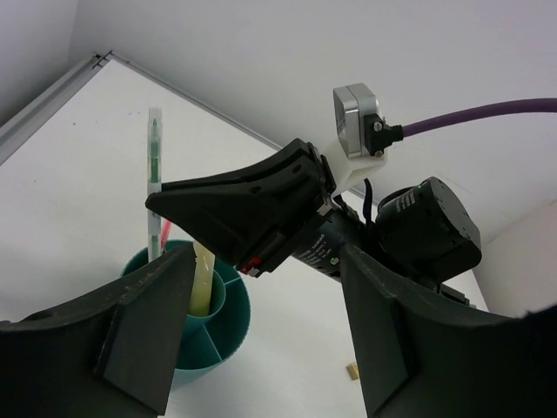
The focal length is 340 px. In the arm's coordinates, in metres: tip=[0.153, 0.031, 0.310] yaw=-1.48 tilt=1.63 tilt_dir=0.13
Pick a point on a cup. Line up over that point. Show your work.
Cup: pixel (229, 315)
Spot straight below the gripper: (102, 413)
Error right in the picture ≈ 0.099 m
Error up in the picture ≈ 0.104 m
Picture right, in the arm's axes = (cos(yaw), sin(yaw)) = (cos(-1.48), sin(-1.48)) = (0.091, -0.996)
Picture up, in the arm's axes = (-sin(yaw), cos(yaw)) = (0.996, 0.091)
Move = error right * picture right + error up * picture up = 0.099 * (0.091, -0.996) + 0.104 * (0.996, 0.091) = (0.113, -0.089) m
New position = tip + move = (0.153, 0.031) + (0.113, -0.089) = (0.266, -0.058) m
Distance to move = sqrt(0.113^2 + (-0.089)^2) = 0.144 m
Lined up already (within 0.02 m)? 0.144 >= 0.02, so no
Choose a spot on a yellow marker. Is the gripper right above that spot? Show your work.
Yellow marker: pixel (203, 281)
Spot straight below the gripper: (102, 413)
Error right in the picture ≈ 0.040 m
Error up in the picture ≈ 0.103 m
Picture right, in the arm's axes = (cos(yaw), sin(yaw)) = (cos(-1.48), sin(-1.48)) = (0.091, -0.996)
Picture up, in the arm's axes = (-sin(yaw), cos(yaw)) = (0.996, 0.091)
Move = error right * picture right + error up * picture up = 0.040 * (0.091, -0.996) + 0.103 * (0.996, 0.091) = (0.106, -0.030) m
New position = tip + move = (0.153, 0.031) + (0.106, -0.030) = (0.259, 0.001) m
Distance to move = sqrt(0.106^2 + (-0.030)^2) = 0.110 m
Lined up (within 0.02 m)? 0.110 >= 0.02, so no
